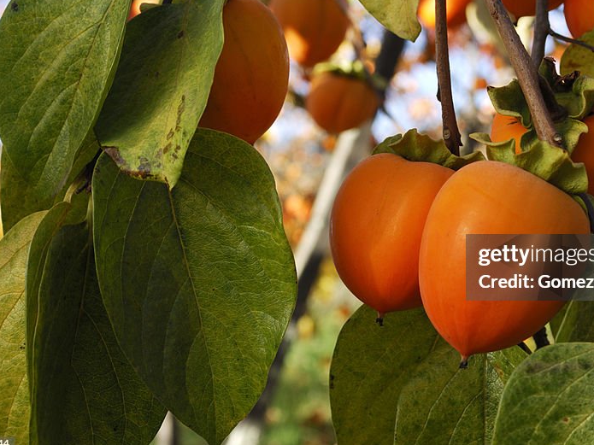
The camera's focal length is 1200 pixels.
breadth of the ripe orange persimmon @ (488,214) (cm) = 6.9
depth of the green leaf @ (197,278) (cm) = 45.2
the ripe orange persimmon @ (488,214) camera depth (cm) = 40.5
